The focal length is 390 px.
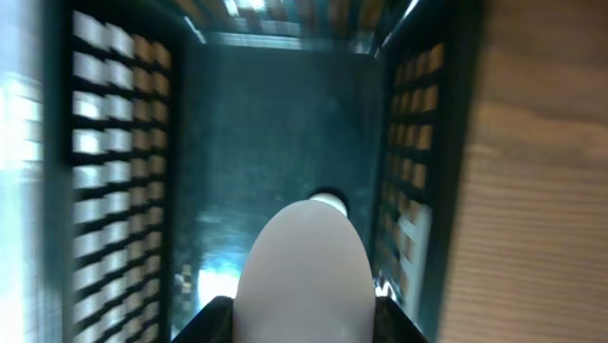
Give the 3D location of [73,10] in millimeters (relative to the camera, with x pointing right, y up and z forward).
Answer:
(-71, 50, 121)

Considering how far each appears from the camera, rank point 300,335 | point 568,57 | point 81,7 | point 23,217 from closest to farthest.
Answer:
point 300,335
point 81,7
point 568,57
point 23,217

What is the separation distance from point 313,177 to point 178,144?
0.222ft

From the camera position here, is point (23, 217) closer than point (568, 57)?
No

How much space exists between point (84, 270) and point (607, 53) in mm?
237

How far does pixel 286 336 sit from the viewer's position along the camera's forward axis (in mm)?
85

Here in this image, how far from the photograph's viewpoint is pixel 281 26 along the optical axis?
18.0cm

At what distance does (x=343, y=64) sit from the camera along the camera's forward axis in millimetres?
182

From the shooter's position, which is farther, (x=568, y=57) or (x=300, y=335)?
(x=568, y=57)

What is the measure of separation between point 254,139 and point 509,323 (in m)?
0.16

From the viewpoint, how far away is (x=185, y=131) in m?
0.19

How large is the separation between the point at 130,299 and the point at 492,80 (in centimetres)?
19.2

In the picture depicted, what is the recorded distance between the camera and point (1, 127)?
204mm

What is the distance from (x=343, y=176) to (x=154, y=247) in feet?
0.31

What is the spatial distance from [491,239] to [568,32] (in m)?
0.10

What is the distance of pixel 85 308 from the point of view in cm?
14.1

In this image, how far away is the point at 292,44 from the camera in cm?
18.4

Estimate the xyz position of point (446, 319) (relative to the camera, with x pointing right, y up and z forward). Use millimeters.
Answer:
(74, -76, 201)

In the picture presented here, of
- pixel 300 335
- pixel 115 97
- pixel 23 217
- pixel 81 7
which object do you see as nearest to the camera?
pixel 300 335

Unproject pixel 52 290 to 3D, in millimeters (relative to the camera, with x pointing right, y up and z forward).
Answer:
(-84, -40, 129)

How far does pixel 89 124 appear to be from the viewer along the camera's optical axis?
135 mm

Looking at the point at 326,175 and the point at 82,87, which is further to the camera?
the point at 326,175

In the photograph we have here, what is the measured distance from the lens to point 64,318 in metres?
0.13
